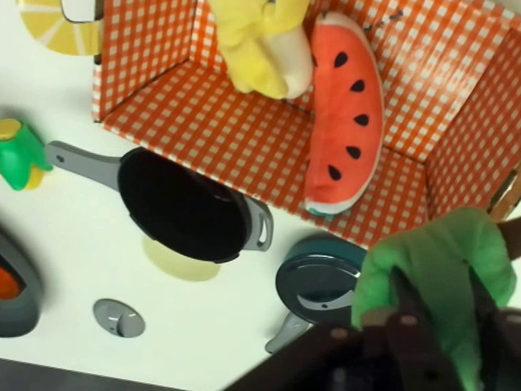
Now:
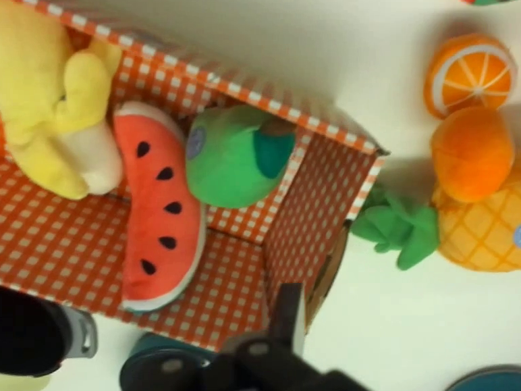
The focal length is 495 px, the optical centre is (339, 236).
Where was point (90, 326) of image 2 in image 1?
[268, 221]
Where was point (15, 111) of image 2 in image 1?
[230, 12]
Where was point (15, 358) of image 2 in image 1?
[201, 245]
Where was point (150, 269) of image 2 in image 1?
[336, 175]
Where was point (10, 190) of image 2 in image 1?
[206, 92]
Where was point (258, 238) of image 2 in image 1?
[422, 156]
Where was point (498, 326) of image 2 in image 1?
out of view
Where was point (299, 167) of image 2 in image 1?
[477, 84]
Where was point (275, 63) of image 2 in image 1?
out of view
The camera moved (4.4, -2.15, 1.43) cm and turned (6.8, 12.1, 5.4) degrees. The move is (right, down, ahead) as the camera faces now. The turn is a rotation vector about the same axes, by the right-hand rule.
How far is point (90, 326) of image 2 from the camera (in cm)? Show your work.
Match in image 1: (268, 221)
Lens distortion: small
With the camera's turn undone = (268, 221) rotated by (-6.8, -12.1, -5.4) degrees = (157, 293)
Parallax in x = 157 - 90 = 67 px
Pixels from centre = 157 - 339 = -182 px
Depth = (focal length × move right - pixels from centre × move ahead) / parallax = (495 × 4.4 - (-182) × 1.43) / 67 = (2178 - (-260.26)) / 67 = 2438.26 / 67 = 36.4 cm
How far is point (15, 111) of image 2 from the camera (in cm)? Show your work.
Match in image 1: (230, 12)
Lens distortion: small
With the camera's turn undone = (230, 12) rotated by (-6.8, -12.1, -5.4) degrees = (102, 82)
Parallax in x = 102 - 15 = 87 px
Pixels from centre = 102 - 339 = -237 px
Depth = (focal length × move right - pixels from centre × move ahead) / parallax = (495 × 4.4 - (-237) × 1.43) / 87 = (2178 - (-338.91)) / 87 = 2516.91 / 87 = 28.9 cm
